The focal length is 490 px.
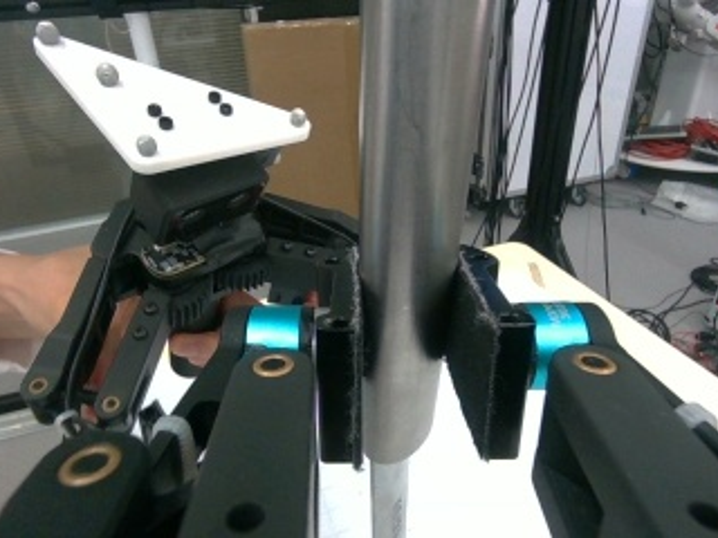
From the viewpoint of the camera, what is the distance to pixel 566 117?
1.31 metres

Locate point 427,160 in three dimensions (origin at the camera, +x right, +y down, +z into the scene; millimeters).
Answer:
(11, -17, 78)

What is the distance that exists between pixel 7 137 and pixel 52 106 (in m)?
0.27

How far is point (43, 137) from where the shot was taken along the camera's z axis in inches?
91.89

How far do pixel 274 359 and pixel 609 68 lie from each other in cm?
244.0

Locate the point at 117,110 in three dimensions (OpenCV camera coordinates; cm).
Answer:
(-7.4, -4.9, 14.8)

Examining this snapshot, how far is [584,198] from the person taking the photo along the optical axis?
2.38 meters

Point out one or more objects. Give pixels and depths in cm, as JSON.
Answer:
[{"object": "handle", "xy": [422, 225], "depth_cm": 8.3}]

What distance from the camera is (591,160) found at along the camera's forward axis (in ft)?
7.59

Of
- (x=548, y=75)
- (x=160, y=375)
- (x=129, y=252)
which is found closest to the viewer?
(x=129, y=252)

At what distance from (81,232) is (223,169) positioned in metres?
2.73

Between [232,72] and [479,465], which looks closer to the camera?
[479,465]

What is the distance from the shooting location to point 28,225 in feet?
8.26

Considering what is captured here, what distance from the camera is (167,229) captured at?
0.563 ft

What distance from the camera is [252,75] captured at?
166.6 cm

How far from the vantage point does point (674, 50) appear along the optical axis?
2.50 meters

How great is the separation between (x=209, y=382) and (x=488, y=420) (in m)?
0.05

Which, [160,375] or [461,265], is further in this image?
[160,375]
